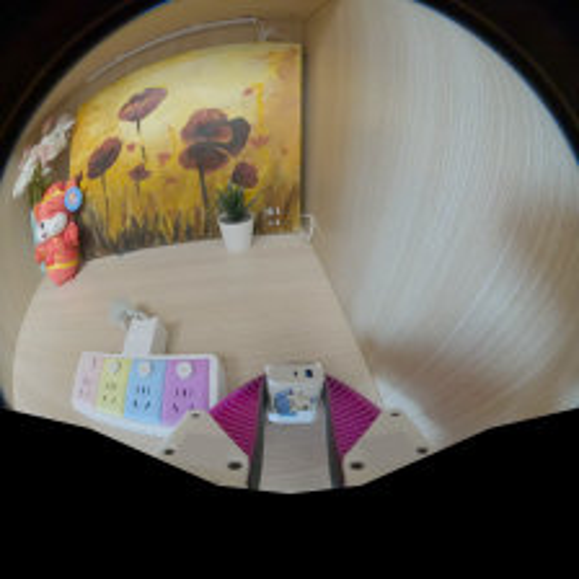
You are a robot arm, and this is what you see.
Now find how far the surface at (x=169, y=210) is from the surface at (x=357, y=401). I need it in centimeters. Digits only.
41.0
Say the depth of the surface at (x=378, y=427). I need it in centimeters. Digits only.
8.4
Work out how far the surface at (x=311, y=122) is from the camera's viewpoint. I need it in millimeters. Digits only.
300
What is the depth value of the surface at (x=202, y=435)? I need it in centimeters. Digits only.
7.8
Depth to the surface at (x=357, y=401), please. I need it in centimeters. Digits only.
11.3
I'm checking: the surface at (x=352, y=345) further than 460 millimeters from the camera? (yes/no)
No
